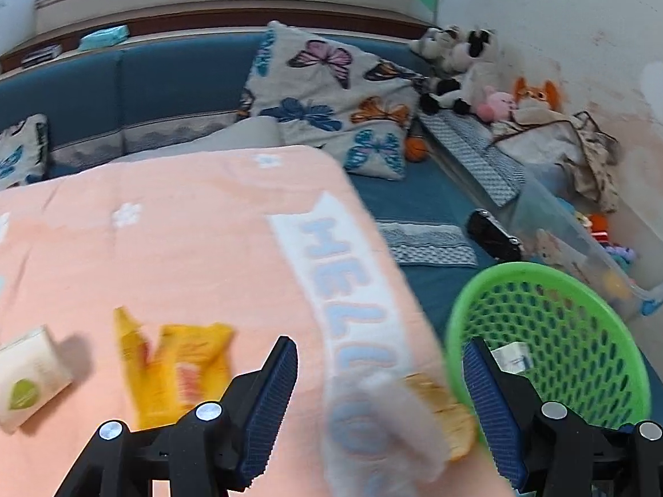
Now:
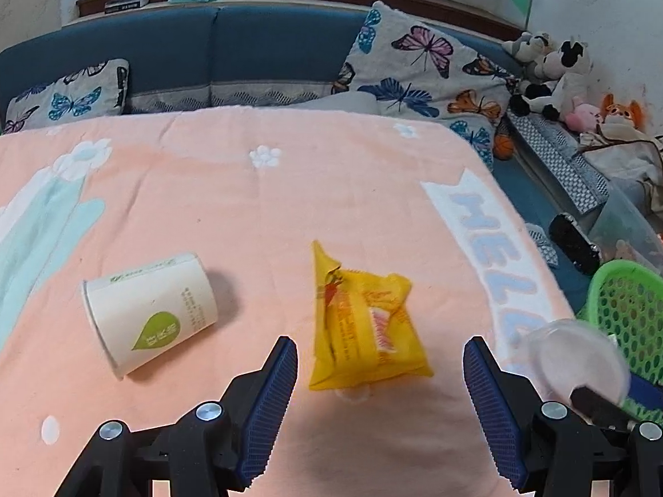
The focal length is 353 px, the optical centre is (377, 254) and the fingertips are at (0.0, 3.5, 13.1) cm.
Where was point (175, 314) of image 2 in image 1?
[33, 380]
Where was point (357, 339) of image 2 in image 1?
[164, 394]
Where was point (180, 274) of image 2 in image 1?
[31, 347]
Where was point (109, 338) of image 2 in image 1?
out of view
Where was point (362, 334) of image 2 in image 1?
[168, 389]
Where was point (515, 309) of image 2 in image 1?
[356, 342]
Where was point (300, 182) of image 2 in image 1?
[151, 237]
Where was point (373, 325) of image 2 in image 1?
[178, 380]
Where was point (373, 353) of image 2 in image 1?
[176, 407]
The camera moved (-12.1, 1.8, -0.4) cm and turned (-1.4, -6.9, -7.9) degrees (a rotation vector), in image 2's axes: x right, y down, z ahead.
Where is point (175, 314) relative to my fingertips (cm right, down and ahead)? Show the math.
Same point in image 1: (33, 380)
Lens distortion: too large to triangulate
Depth by eye ~ 18.5 cm
Right of the camera ~ -12.2 cm
Down from the camera ~ 3.6 cm
From the fingertips = (right, down, depth) - fingertips = (-12.2, 3.6, 18.5) - (0.0, 3.5, 13.1) = (-12.2, 0.1, 5.4) cm
Would closing now pinch that exact spot? no
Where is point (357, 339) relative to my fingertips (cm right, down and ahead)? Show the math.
Same point in image 1: (164, 394)
Lens distortion: too large to triangulate
Depth by eye ~ 22.2 cm
Right of the camera = (x - centre x) * depth / focal length = (357 - 377) * 22.2 / 353 = -1.3 cm
Down from the camera = (y - centre y) * depth / focal length = (339 - 254) * 22.2 / 353 = 5.3 cm
From the fingertips = (right, down, depth) - fingertips = (-1.3, 5.3, 22.2) - (0.0, 3.5, 13.1) = (-1.3, 1.8, 9.1) cm
Would closing now pinch that exact spot? no
